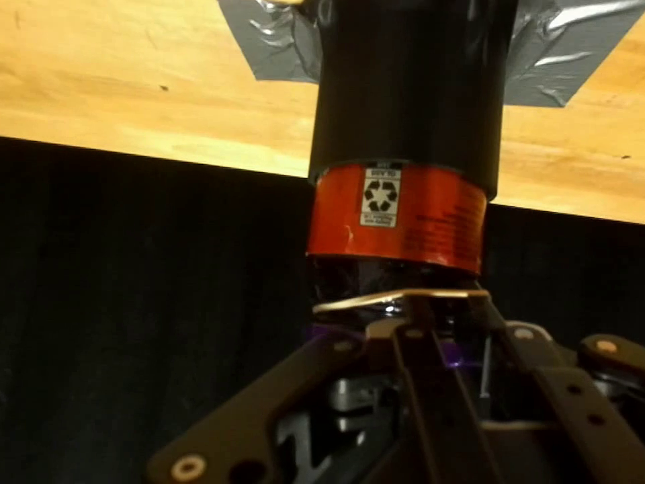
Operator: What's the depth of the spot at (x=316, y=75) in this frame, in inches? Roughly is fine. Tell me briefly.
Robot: Seen from the camera, the spot at (x=316, y=75) lies at a depth of 10 inches.
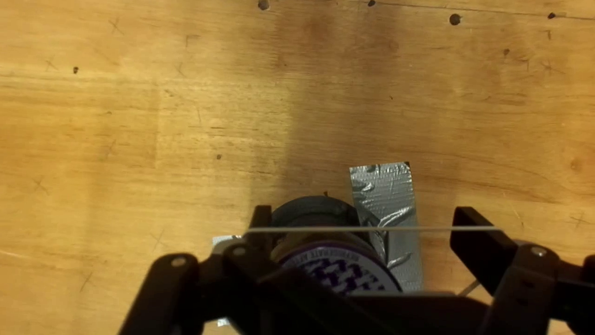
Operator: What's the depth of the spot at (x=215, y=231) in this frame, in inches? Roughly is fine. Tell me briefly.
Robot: Seen from the camera, the spot at (x=215, y=231) lies at a depth of 11 inches.
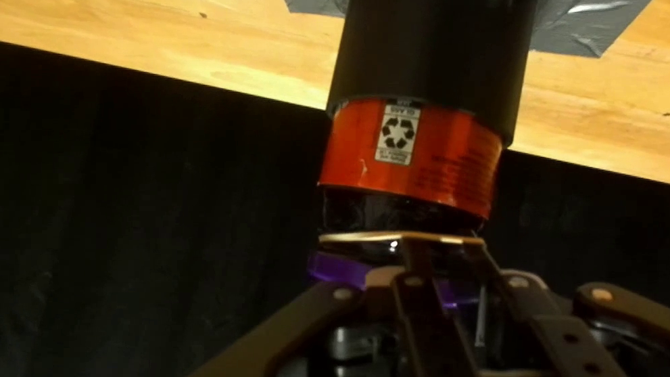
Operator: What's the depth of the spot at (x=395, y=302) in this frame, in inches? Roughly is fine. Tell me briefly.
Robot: Seen from the camera, the spot at (x=395, y=302) lies at a depth of 5 inches.
